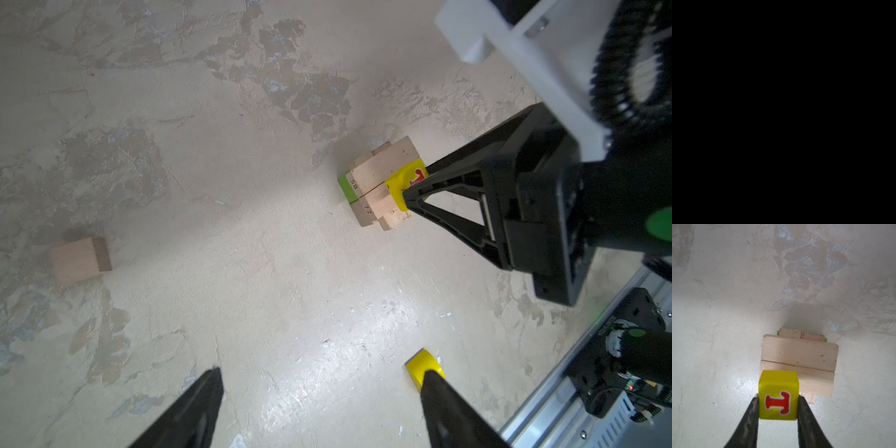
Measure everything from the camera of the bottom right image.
- Can you estimate how wide the red-lettered yellow cube @ <778, 395> actually is (m)? Leave out the unit.
= 0.028
